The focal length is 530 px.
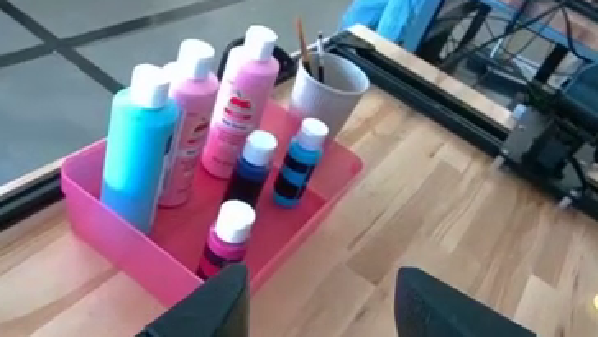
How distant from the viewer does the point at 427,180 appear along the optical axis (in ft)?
2.317

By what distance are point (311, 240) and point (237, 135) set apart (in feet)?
0.432

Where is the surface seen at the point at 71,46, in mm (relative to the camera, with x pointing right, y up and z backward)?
(-952, 506, -2216)

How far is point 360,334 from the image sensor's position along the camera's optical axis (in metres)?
0.478

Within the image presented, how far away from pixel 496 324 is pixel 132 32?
8.534 feet

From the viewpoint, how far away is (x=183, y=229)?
1.653 feet

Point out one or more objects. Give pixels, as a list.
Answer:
- beige cup (326, 87)

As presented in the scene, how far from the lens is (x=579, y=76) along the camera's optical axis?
0.726 m

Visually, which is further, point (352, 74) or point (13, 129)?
point (13, 129)

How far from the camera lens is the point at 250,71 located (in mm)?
497

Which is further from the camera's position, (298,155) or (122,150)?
(298,155)

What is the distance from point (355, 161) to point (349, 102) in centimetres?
6.9

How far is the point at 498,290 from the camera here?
1.925 ft

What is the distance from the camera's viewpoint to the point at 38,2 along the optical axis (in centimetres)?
240.7

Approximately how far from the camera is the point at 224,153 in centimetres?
55.1

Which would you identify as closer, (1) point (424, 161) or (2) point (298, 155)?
(2) point (298, 155)

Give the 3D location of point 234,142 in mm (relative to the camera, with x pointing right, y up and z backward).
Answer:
(-66, 26, -541)

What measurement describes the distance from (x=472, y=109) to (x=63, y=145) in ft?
4.538
